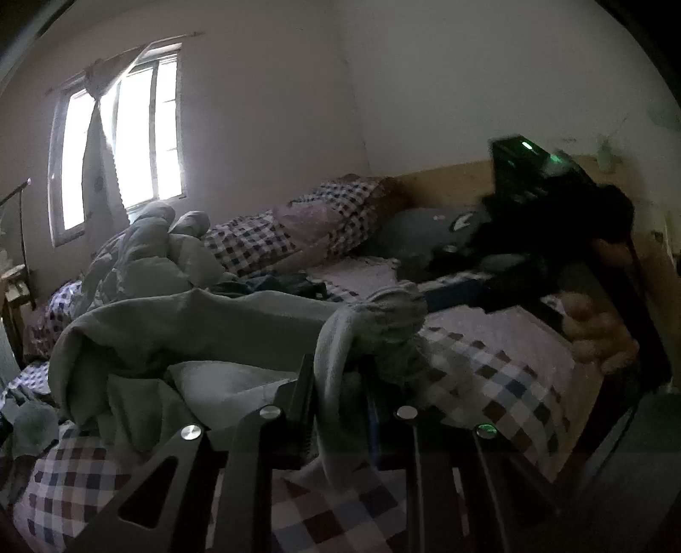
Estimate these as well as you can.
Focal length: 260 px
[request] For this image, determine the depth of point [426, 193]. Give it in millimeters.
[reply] 1175
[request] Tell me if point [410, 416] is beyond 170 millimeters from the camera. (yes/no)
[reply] no
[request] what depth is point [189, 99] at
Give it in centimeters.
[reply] 103.3
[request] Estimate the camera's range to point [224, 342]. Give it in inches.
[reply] 11.2
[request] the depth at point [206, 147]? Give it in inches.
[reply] 46.1
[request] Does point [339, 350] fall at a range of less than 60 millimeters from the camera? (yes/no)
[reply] no
